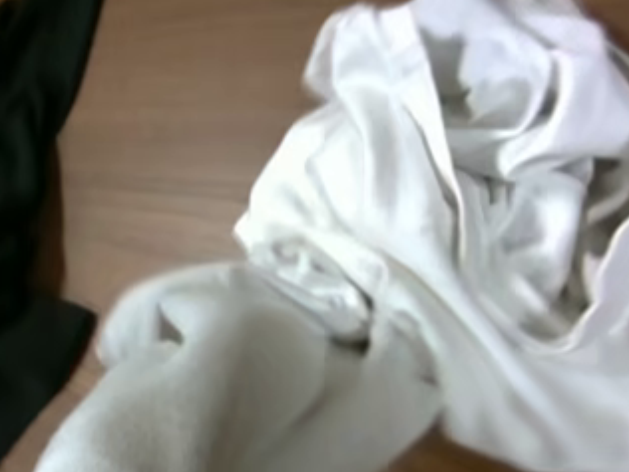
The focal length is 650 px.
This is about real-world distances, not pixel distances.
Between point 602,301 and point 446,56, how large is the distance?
0.11 meters

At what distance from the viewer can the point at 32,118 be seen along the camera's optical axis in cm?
50.5

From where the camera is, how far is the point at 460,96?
10.59 inches

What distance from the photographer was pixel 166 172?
438 mm

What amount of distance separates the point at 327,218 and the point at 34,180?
314mm

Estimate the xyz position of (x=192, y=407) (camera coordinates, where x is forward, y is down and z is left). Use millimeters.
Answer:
(101, 27, 20)

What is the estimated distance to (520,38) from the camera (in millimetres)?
259

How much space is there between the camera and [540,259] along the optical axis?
0.25 meters

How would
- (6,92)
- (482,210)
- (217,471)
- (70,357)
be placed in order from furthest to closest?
(6,92)
(70,357)
(482,210)
(217,471)

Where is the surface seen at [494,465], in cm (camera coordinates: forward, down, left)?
(28.7, 9.8, -7.5)

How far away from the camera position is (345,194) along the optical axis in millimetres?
252

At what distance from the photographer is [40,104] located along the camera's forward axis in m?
0.51

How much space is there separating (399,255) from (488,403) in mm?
58

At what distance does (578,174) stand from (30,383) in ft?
1.12

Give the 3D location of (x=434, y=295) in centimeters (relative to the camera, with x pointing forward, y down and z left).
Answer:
(23.3, 2.1, -4.0)

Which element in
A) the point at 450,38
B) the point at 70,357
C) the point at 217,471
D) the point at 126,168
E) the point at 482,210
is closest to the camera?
the point at 217,471

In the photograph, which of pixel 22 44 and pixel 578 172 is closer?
pixel 578 172

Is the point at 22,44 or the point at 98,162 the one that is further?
the point at 22,44

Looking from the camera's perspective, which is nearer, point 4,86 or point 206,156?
point 206,156

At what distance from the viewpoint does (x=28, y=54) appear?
0.55 metres

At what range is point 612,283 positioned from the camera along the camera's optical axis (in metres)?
0.23

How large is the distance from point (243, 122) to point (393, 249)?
21.4 cm
